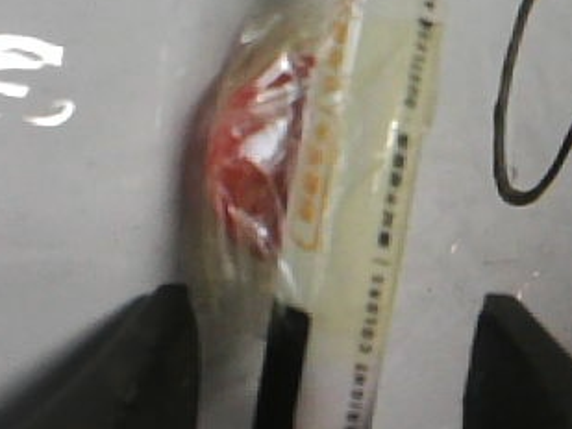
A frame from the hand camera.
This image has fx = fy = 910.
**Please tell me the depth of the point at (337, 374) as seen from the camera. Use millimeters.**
roughly 115 mm

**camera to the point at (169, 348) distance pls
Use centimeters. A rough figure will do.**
roughly 10 cm

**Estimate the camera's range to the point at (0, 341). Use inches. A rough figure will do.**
roughly 5 in

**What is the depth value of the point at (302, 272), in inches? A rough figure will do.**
roughly 4 in

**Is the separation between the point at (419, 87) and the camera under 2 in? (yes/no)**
no

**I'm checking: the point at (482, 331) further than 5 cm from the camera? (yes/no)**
yes

